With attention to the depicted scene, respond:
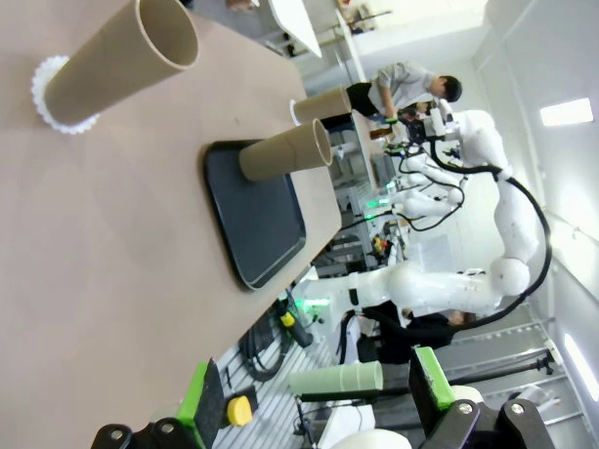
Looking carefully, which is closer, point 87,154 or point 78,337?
point 78,337

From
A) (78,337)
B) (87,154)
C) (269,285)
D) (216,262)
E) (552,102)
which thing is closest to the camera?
(78,337)

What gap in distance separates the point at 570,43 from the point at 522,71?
1121mm

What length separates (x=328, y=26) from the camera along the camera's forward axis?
3749mm

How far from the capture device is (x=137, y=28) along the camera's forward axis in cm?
22.6

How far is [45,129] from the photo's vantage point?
288 mm

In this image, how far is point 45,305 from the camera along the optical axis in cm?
26.0

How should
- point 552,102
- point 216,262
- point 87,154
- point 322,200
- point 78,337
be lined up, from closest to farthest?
point 78,337 < point 87,154 < point 216,262 < point 322,200 < point 552,102

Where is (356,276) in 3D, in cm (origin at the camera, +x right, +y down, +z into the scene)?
(17.9, 16.4, 111.0)

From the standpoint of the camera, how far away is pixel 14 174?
0.25 metres

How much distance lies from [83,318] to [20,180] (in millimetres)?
148

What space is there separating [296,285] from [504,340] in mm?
3798

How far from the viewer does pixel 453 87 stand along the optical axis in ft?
7.38

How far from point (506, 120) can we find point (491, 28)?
1224 mm

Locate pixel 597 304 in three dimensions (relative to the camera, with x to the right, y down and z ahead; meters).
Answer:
(2.698, 0.694, 2.346)

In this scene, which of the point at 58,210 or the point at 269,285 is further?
the point at 269,285

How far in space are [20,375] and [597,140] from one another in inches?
128.27

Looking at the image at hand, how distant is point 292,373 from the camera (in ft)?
3.16

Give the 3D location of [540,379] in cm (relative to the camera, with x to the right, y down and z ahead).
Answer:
(248.5, 156.5, 281.2)

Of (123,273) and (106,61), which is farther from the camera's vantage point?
(123,273)

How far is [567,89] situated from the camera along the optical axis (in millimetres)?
2273

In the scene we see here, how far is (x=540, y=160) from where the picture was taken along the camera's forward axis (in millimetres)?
3249

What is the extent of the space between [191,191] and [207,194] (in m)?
0.04
